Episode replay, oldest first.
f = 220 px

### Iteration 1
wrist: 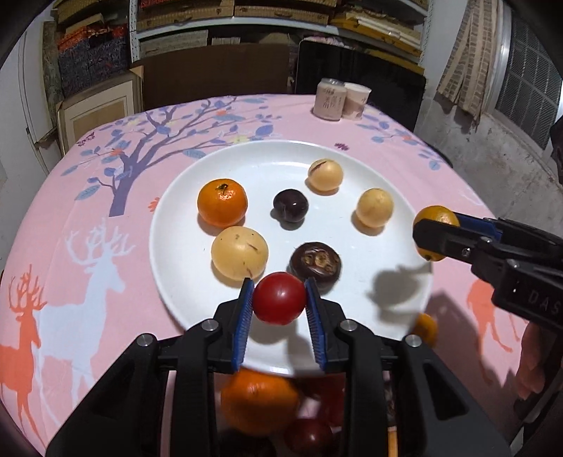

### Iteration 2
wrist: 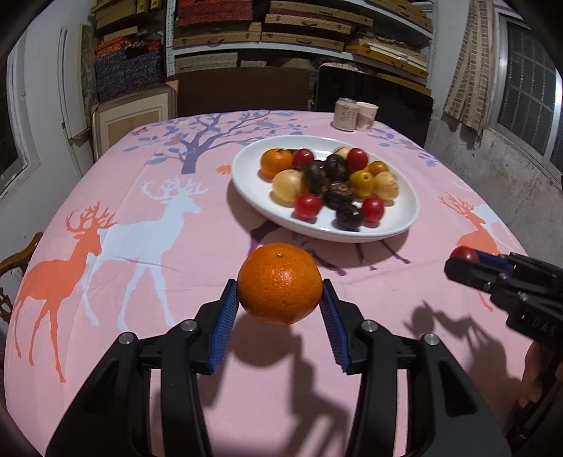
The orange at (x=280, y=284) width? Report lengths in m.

0.043

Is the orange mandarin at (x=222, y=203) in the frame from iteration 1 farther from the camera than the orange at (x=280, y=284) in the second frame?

yes

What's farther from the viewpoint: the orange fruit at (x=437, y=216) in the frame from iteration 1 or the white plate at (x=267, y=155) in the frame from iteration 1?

white plate

